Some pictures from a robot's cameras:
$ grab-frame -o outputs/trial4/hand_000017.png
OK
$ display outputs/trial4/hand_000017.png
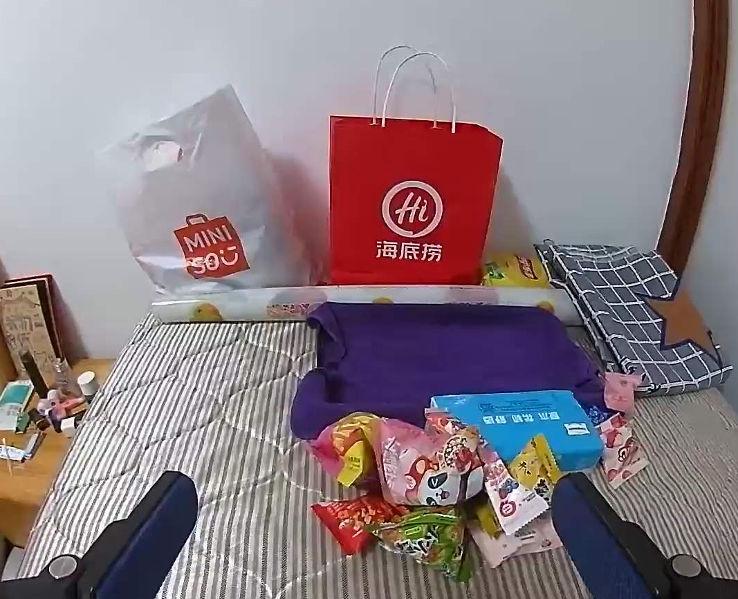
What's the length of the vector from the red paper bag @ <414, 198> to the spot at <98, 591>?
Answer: Approximately 22.5 inches
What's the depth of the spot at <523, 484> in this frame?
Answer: Approximately 11.7 inches
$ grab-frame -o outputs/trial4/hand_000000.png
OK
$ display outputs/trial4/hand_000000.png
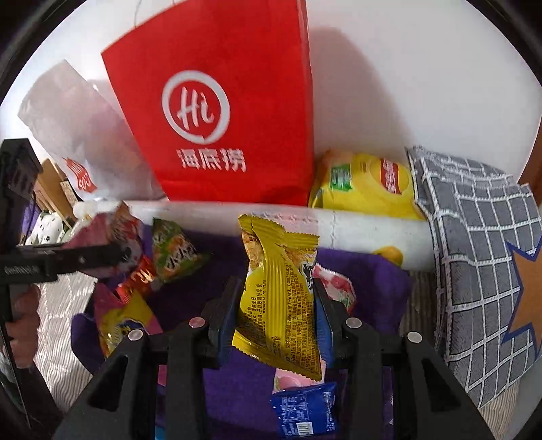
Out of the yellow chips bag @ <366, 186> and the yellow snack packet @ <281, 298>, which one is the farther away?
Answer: The yellow chips bag
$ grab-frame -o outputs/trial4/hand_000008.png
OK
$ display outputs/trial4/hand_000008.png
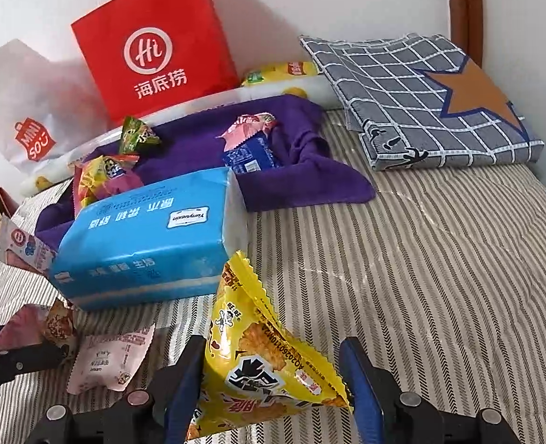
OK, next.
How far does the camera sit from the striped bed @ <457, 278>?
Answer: Approximately 6.9 inches
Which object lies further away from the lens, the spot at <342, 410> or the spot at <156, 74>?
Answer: The spot at <156, 74>
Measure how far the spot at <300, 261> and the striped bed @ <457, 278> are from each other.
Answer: Approximately 4.7 inches
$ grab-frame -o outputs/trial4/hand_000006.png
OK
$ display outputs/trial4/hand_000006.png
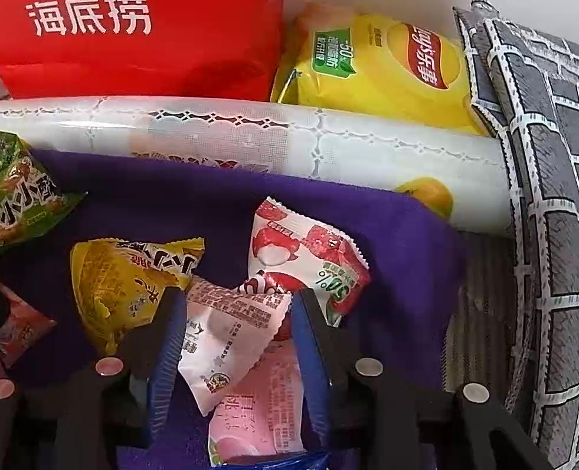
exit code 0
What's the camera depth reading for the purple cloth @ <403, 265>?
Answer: Approximately 6.7 inches
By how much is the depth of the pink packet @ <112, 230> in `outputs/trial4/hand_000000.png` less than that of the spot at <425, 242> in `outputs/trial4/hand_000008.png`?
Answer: 2.7 inches
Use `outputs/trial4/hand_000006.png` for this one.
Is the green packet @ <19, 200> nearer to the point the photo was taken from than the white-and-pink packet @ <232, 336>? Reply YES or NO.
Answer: NO
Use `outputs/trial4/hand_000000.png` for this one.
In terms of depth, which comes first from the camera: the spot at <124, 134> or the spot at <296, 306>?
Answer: The spot at <296, 306>
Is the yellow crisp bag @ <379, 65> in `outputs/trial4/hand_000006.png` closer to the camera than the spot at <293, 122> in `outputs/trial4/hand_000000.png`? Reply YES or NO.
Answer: NO
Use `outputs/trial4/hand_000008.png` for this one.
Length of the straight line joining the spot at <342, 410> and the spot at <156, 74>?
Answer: Approximately 19.7 inches
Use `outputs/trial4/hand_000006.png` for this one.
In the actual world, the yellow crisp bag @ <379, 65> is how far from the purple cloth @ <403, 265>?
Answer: Approximately 5.3 inches
